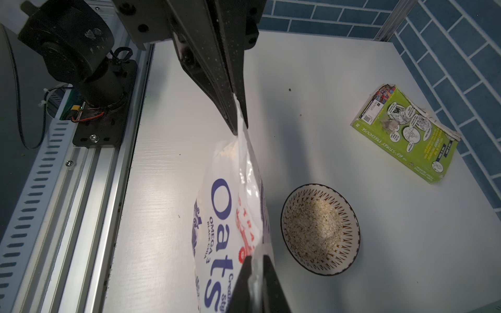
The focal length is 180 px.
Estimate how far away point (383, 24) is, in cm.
53.0
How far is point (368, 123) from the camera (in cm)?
36.5
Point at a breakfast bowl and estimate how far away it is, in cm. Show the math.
Pixel: (349, 225)
Edge pixels: (286, 246), (354, 212)
Apparent span = √((354 − 286)² + (246 − 212)²) = 76 px
Actual span ≈ 11.4 cm
Depth = focal length × actual span ÷ apparent span = 180 × 11.4 ÷ 76 = 27.0 cm
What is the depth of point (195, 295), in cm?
24.1
